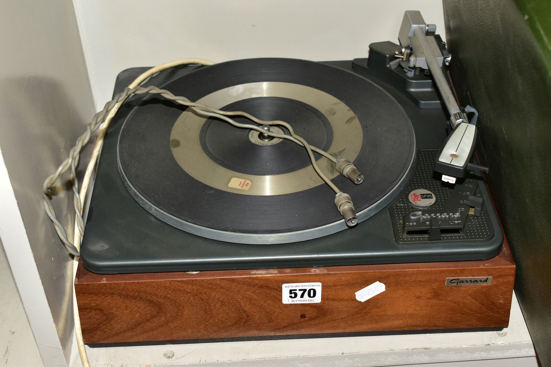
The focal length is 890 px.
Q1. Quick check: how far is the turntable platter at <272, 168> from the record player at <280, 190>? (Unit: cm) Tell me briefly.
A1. Estimated: 3.4 cm.

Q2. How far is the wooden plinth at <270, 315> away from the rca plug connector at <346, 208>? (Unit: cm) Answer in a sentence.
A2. The distance is about 12.1 cm.

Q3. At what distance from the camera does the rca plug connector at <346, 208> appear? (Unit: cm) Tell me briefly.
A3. About 74.0 cm from the camera.

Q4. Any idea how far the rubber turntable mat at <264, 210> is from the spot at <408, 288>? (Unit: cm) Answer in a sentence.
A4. That's roughly 14.1 cm.

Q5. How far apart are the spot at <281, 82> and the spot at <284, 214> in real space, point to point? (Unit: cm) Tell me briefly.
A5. ~20.0 cm

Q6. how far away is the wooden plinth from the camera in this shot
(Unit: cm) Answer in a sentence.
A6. It's roughly 78.0 cm from the lens.

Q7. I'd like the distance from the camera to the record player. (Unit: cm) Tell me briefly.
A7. Somewhere near 77.9 cm.

